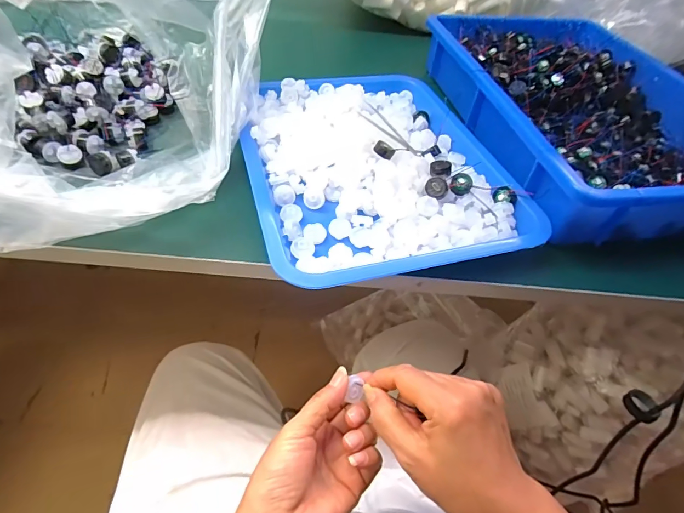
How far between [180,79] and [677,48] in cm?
68.0

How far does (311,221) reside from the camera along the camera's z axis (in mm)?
385

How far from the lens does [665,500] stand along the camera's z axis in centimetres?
86.2

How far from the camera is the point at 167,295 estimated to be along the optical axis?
1.25 metres

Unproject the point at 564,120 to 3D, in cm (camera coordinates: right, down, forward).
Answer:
(27.6, -16.9, 49.5)

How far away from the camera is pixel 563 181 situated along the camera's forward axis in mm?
349

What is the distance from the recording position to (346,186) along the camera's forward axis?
401 millimetres

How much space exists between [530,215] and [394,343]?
29.5cm

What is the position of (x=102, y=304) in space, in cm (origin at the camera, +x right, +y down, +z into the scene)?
(-74.4, 14.9, 123.5)

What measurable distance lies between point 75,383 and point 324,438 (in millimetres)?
935

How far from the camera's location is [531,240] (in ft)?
1.15

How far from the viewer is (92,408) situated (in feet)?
3.06

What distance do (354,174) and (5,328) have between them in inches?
47.67

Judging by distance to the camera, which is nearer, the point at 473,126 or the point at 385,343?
the point at 473,126

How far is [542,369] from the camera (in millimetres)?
620

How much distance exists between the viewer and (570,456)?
611mm

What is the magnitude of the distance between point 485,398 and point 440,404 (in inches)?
1.47

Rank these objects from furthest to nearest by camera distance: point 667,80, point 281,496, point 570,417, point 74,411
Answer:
point 74,411, point 570,417, point 667,80, point 281,496

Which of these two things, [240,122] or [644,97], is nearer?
[240,122]

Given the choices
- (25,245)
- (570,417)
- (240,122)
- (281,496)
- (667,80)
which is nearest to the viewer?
(281,496)

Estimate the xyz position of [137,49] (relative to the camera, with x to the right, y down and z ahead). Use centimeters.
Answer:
(-27.5, -28.0, 53.7)

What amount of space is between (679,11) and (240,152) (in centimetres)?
67.1

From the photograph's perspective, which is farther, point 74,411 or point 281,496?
point 74,411
